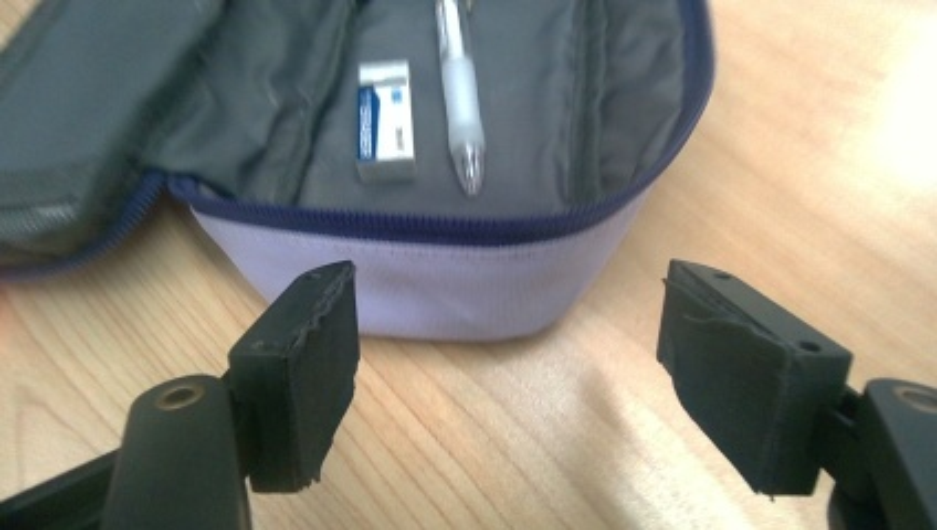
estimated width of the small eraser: 1.7 cm.
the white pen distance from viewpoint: 16.1 cm.
